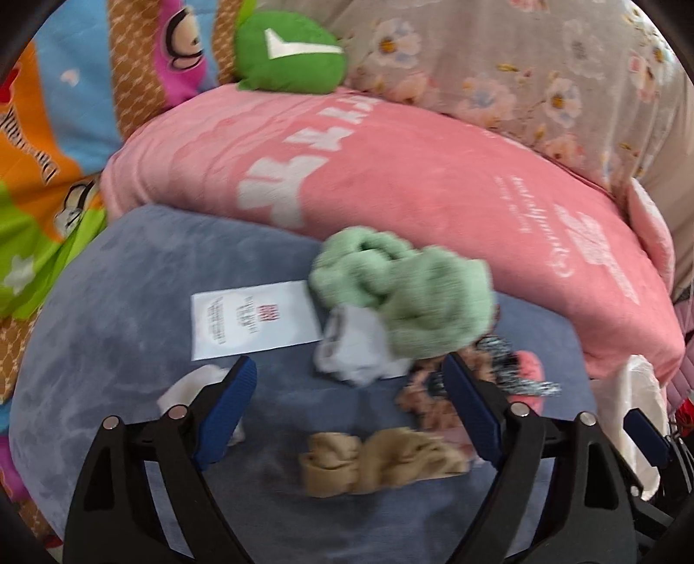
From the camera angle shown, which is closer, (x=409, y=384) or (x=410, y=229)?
(x=409, y=384)

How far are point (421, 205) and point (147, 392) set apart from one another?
336 mm

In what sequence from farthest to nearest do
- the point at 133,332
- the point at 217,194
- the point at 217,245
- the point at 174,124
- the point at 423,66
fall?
the point at 423,66, the point at 174,124, the point at 217,194, the point at 217,245, the point at 133,332

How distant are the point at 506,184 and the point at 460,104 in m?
0.466

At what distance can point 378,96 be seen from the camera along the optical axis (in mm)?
727

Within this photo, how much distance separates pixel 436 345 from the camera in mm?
155

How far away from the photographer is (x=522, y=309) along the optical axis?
0.287 metres

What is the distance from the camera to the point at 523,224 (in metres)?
0.310

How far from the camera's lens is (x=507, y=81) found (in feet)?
1.749

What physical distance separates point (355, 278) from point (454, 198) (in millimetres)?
194

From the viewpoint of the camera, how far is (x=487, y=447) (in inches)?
2.50

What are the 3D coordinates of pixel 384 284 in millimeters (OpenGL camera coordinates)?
(31, -2, -224)

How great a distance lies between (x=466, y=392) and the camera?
0.087 metres

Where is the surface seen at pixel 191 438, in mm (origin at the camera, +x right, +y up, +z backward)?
(-47, -48, -61)

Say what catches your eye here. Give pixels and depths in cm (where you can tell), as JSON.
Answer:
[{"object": "mint-green fluffy cloth", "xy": [407, 290], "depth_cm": 16.2}, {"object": "blue-grey cushion", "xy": [108, 303]}, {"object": "tan balled sock", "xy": [382, 460], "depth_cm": 13.3}, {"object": "white printed paper slip", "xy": [256, 321], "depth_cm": 22.3}, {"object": "crumpled white tissue", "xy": [356, 347], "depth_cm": 18.1}]

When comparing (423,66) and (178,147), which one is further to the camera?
(423,66)

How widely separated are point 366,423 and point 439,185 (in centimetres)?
30.3

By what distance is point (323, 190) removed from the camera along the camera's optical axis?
294 mm
